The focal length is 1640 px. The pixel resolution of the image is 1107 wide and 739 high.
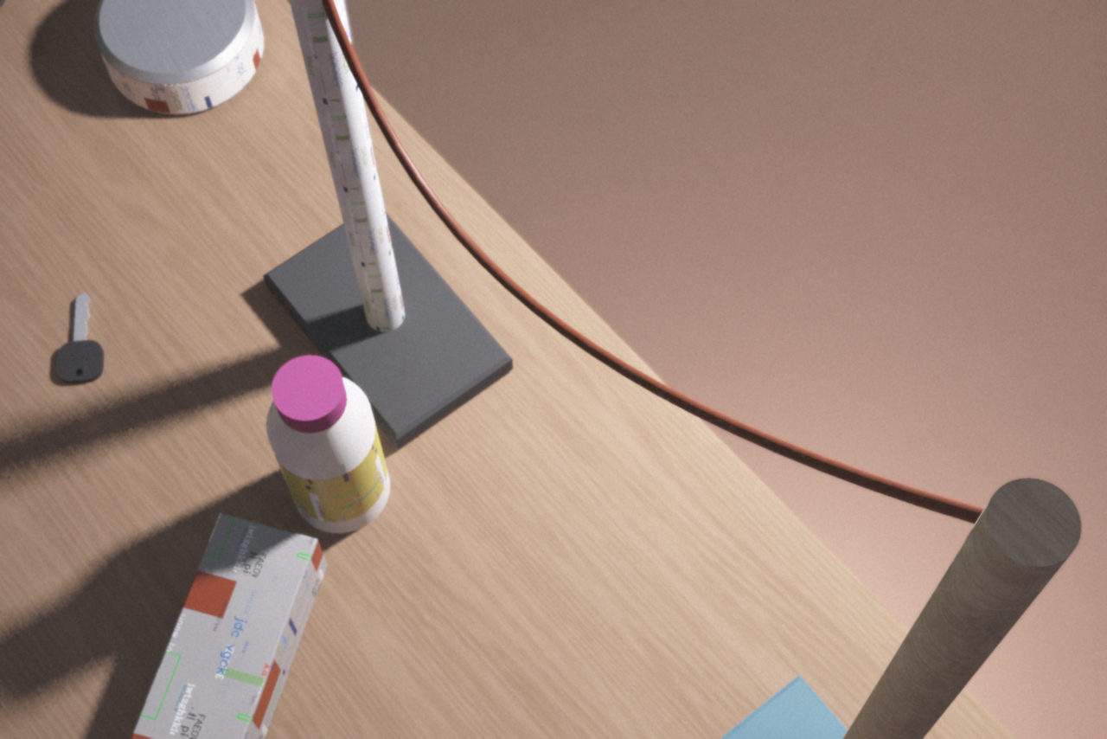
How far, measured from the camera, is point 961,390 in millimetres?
1488

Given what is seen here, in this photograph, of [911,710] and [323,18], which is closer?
[911,710]

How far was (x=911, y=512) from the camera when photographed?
4.713ft

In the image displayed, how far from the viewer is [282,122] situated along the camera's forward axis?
2.863 ft

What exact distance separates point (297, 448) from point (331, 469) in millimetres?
18

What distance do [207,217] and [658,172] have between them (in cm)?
80.7

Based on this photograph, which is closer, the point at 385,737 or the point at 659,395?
the point at 659,395

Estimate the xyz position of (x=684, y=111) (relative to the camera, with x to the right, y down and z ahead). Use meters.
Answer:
(0.130, -0.256, 1.626)

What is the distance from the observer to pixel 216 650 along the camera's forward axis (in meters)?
0.709

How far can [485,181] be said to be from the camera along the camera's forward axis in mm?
1593

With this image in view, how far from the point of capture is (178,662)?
0.707 meters

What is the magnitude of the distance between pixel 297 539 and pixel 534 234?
865 millimetres

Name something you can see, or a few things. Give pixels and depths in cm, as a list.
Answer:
- bottle [327, 446]: 69.3 cm

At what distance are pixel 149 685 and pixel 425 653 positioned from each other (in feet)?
0.411

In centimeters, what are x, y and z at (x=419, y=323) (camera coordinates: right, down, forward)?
(-6.6, -2.3, 80.2)

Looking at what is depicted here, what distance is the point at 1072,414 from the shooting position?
1.476m

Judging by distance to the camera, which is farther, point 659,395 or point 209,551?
point 209,551

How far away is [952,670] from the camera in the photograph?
43.4 centimetres
